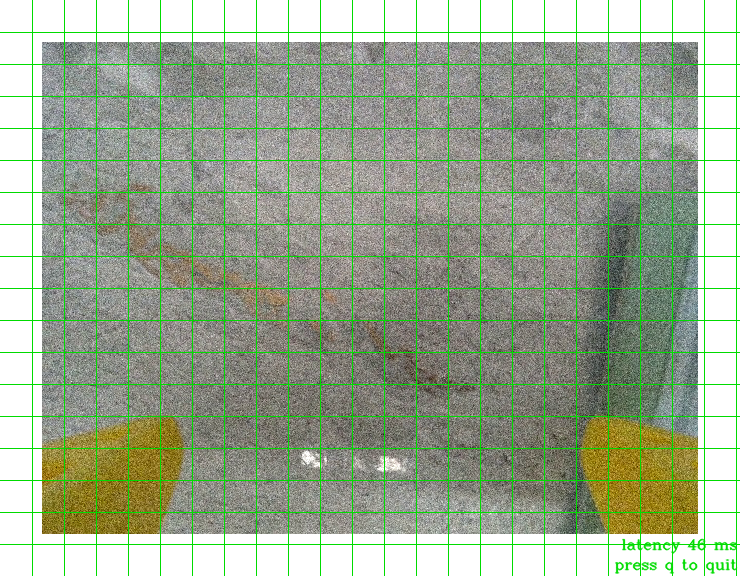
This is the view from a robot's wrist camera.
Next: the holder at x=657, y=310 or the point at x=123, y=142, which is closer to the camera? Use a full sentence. The nearer to the camera, of the holder at x=657, y=310 and the point at x=123, y=142, is the holder at x=657, y=310.
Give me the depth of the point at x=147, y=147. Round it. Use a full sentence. By my estimate, the point at x=147, y=147 is 4 inches from the camera.
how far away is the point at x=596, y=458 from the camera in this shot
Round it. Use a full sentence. In camera coordinates, the point at x=596, y=458 has a depth of 3 inches.
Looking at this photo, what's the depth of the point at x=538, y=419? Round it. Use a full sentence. Looking through the camera, the point at x=538, y=419 is about 4 inches away.
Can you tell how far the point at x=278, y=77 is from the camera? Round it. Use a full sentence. The range from the camera to the point at x=278, y=77 is 4 inches.
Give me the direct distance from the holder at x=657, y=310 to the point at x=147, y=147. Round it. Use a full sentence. Measured in 3D, the distance from the holder at x=657, y=310 to the point at x=147, y=147 is 5 inches.
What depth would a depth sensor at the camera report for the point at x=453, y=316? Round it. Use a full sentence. The camera sees the point at x=453, y=316 at a depth of 4 inches.
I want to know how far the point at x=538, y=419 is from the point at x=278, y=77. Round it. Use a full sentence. The point at x=278, y=77 lies at a distance from the point at x=538, y=419 of about 4 inches.
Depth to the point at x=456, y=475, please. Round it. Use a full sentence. The point at x=456, y=475 sits 4 inches from the camera.
